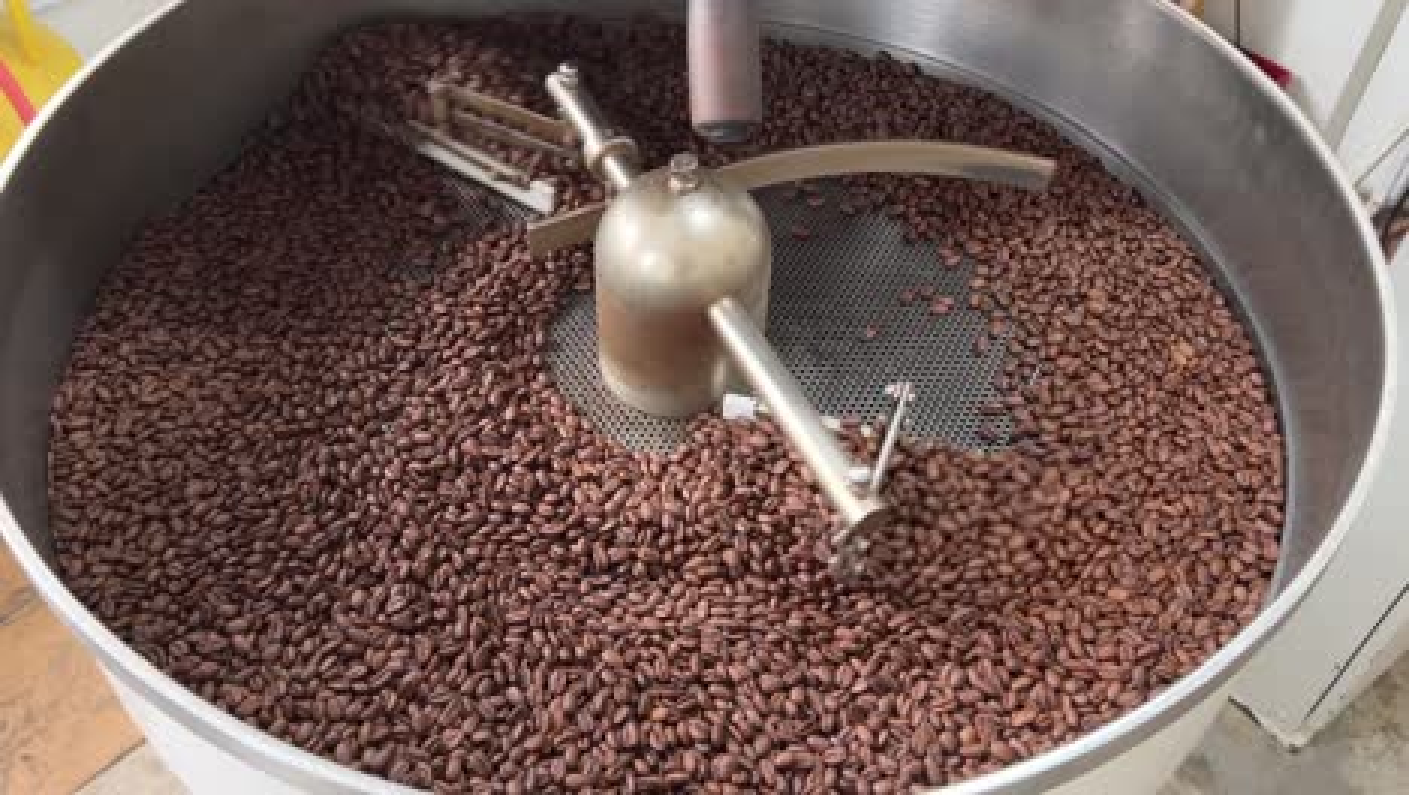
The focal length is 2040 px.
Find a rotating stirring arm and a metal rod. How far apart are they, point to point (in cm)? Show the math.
Rotating stirring arm: at (739, 338), depth ≈ 102.1 cm
Metal rod: at (796, 417), depth ≈ 98.5 cm
Difference in the image plane ≈ 4.7 cm
Depth difference = 102.1 - 98.5 = 3.6 cm
Straight-line distance = √(difference in the image plane² + depth difference²) = √(4.7² + 3.6²) = 5.9 cm
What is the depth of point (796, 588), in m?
1.06
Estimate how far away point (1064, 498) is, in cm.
109.5
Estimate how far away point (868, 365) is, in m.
1.18
